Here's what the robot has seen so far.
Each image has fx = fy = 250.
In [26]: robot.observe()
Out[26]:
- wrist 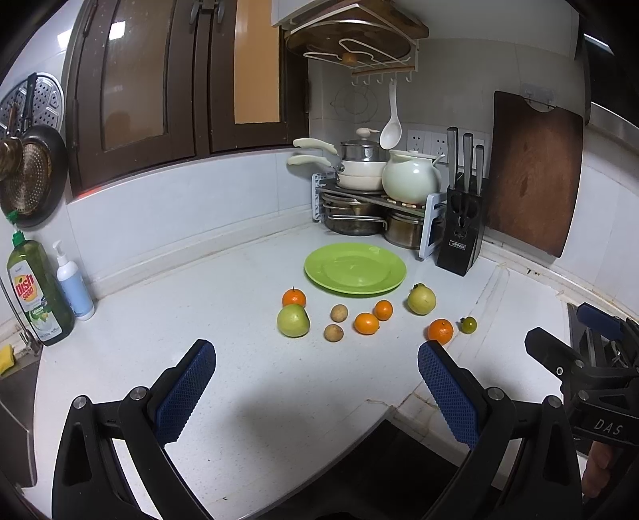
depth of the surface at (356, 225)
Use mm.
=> It's 701 millimeters away.
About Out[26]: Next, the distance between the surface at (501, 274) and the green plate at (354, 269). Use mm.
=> Around 406 millimeters, point to point.
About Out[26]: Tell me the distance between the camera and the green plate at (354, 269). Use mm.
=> Its depth is about 538 millimeters.
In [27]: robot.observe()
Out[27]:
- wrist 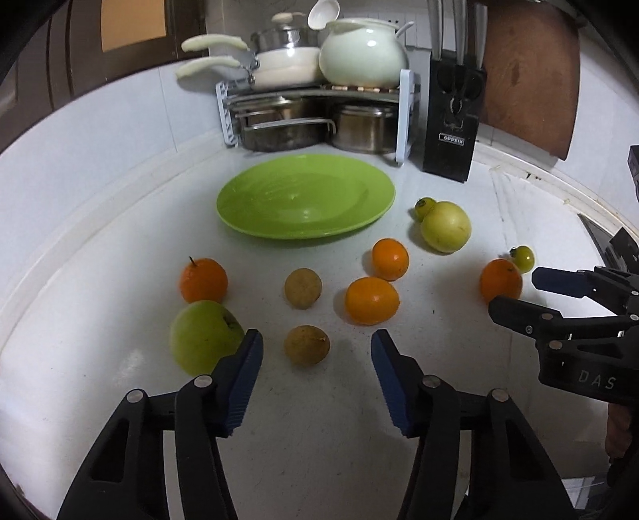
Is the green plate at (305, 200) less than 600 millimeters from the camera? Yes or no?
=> Yes.
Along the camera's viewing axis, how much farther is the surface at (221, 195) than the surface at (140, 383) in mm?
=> 149 millimeters.
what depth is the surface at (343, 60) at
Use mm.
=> Roughly 271 millimeters.
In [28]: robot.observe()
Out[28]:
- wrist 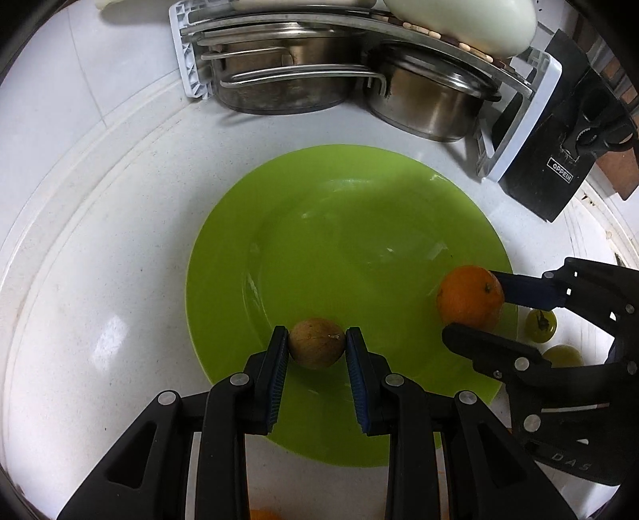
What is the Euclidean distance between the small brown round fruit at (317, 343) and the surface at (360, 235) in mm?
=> Somewhere around 86 millimeters.
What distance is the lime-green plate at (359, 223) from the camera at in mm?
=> 169 millimeters or so.
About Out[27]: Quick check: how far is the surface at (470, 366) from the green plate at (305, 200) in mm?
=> About 247 millimeters.
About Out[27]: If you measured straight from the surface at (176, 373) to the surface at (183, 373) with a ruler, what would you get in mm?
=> About 6 millimeters apart.
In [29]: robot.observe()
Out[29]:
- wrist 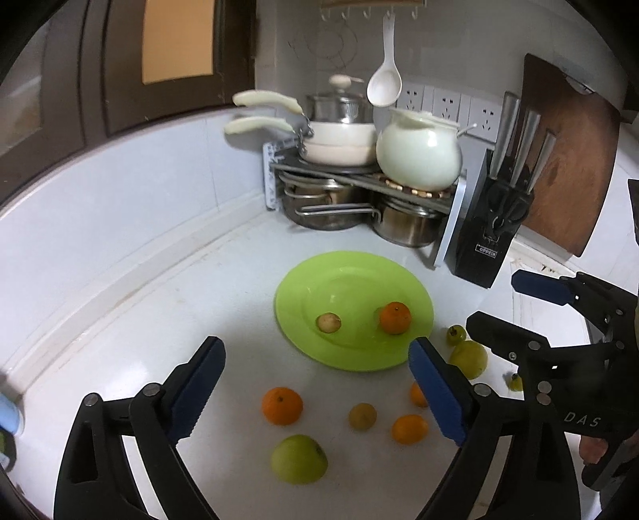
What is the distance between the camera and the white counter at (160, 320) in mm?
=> It's roughly 309 millimeters from the lens.
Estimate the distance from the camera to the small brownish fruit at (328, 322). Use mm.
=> It's 294 millimeters away.
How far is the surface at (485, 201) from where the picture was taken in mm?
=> Approximately 307 millimeters.
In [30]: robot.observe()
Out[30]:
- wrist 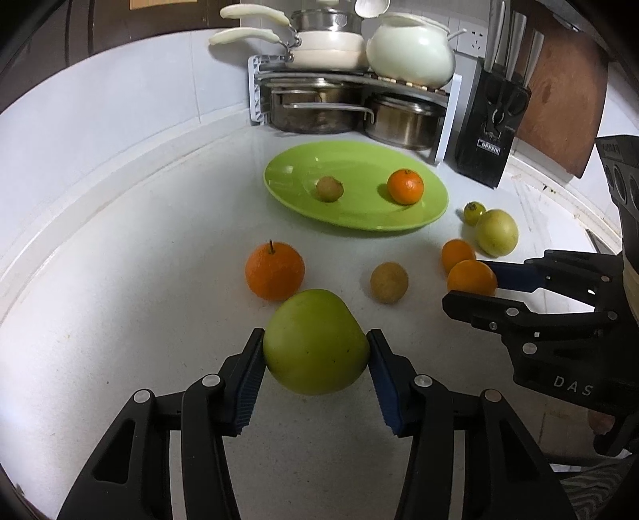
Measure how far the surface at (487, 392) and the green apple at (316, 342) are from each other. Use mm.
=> ~67 millimeters
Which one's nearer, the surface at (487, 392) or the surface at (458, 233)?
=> The nearer one is the surface at (487, 392).
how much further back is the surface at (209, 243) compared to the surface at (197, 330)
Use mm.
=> The gap is 58 millimeters.
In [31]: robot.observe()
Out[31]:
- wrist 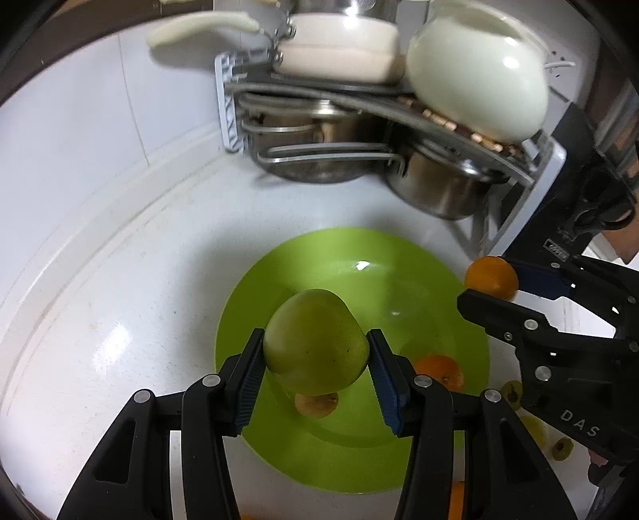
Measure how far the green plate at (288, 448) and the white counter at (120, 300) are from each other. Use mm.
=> Roughly 210 millimeters in a straight line.
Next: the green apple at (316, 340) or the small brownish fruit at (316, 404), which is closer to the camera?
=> The green apple is closer.
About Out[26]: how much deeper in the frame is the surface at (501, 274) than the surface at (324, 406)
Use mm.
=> It's 255 millimeters farther away.
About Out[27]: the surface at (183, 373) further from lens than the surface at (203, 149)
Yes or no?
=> No.
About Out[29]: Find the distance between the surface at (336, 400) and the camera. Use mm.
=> 240 millimeters.
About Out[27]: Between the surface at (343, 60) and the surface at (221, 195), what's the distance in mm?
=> Straight line: 278 millimeters.
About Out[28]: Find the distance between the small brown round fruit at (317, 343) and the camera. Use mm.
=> Depth: 105 millimeters.
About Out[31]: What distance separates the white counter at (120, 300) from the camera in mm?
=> Depth: 190 millimeters.
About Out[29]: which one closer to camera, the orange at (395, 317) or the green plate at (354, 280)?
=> The orange, it seems.
